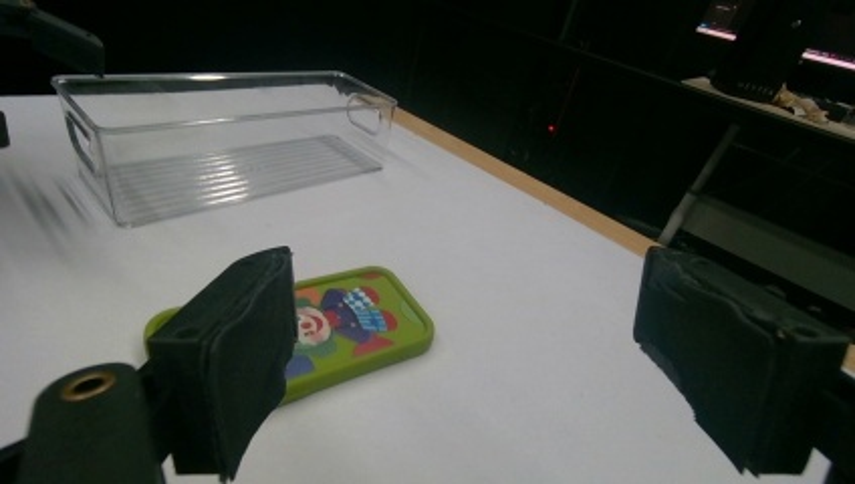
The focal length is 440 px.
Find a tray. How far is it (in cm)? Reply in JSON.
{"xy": [194, 142], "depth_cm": 31.2}
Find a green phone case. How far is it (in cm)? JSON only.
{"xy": [363, 321], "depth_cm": 26.6}
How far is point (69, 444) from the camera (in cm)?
4.9
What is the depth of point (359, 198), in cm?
41.1
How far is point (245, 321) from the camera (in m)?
0.07
